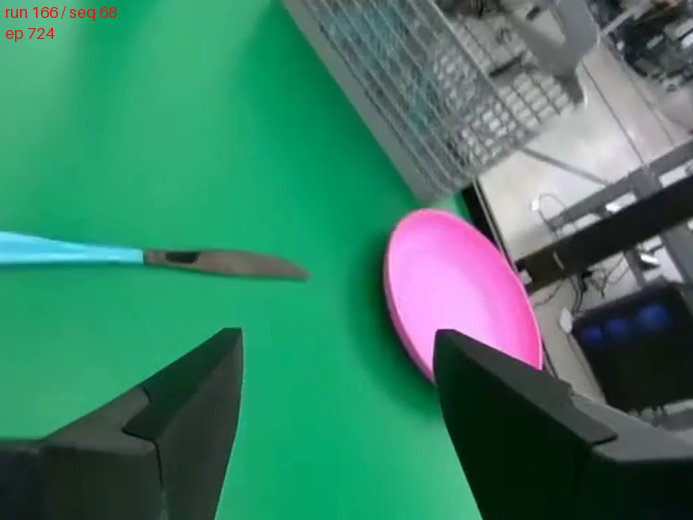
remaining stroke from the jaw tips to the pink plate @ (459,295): 33cm
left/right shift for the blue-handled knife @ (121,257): left by 12cm
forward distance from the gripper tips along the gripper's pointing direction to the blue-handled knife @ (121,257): 18cm
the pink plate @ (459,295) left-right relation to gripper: right
